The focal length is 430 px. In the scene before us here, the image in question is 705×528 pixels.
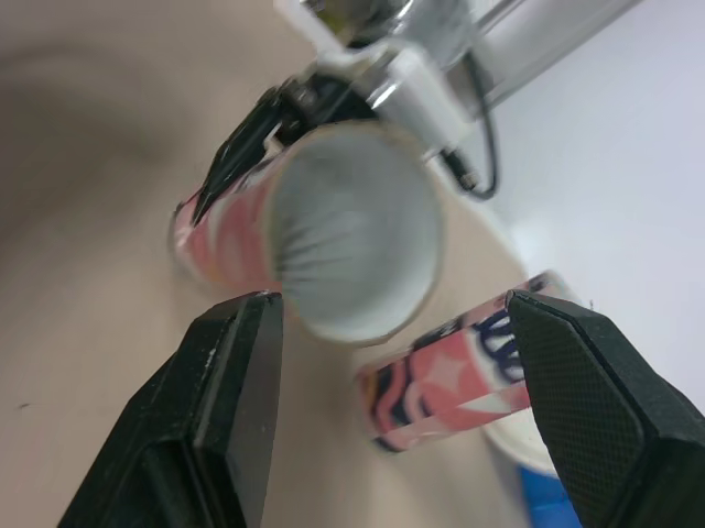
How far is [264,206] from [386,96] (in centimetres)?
7.1

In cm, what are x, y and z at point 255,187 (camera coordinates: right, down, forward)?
(-3.8, -3.0, 16.4)

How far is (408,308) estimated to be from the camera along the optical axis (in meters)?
0.161

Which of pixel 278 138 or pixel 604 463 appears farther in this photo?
pixel 278 138

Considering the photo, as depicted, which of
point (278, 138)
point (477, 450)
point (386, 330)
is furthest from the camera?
point (477, 450)

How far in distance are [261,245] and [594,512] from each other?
122 millimetres

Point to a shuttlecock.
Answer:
[331,237]

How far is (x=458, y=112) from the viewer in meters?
0.175

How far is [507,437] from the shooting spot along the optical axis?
0.397m

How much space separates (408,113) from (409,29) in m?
0.072

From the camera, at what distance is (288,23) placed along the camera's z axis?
1.848ft

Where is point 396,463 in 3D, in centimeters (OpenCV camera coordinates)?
(2.9, 13.9, 30.1)

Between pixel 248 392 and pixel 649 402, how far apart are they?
59 mm

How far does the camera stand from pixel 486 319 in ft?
0.833

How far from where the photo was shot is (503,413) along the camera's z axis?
0.252 meters

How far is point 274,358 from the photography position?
3.46 inches

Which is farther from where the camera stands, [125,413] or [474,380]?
[474,380]

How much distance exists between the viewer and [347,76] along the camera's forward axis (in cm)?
19.2
